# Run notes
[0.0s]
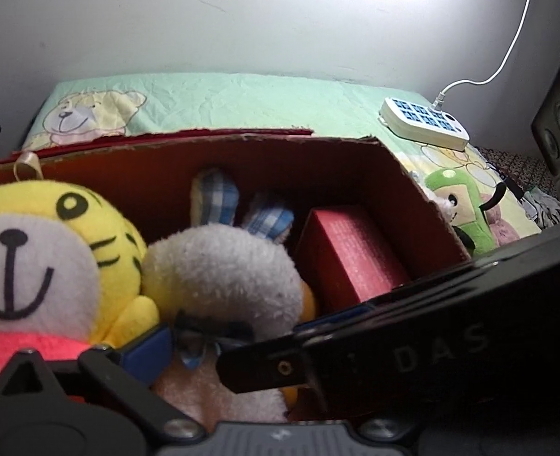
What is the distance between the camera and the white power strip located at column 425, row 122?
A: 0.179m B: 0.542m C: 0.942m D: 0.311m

B

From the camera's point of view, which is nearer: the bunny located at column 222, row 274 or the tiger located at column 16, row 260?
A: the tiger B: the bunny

A

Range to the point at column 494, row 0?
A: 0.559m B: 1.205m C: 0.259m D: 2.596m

A

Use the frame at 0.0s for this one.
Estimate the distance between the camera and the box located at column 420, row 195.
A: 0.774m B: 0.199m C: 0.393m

B

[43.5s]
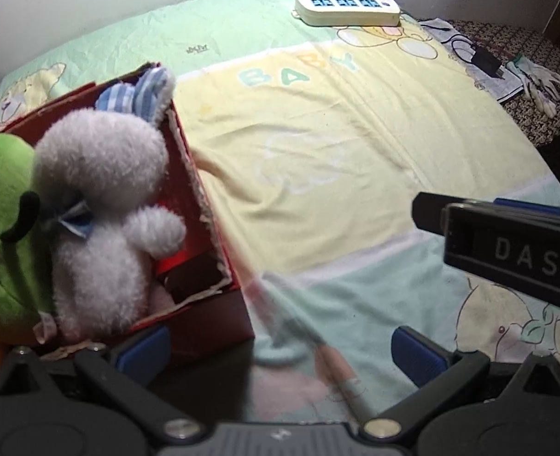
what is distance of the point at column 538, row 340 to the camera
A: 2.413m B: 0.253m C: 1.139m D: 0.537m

B

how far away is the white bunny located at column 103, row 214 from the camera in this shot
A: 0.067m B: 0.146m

B

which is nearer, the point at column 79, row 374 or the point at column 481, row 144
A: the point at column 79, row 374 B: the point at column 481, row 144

A

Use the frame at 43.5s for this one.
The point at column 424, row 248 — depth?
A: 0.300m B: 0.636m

A

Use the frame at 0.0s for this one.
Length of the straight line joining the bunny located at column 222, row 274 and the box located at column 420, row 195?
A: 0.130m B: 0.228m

A

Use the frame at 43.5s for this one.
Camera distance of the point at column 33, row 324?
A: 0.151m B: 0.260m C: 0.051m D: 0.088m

A

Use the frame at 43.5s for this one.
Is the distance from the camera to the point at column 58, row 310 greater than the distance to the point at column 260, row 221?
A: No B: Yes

A

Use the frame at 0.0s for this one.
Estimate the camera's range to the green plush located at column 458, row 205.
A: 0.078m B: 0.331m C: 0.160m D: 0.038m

B

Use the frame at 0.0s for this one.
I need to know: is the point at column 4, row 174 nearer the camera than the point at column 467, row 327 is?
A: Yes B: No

B

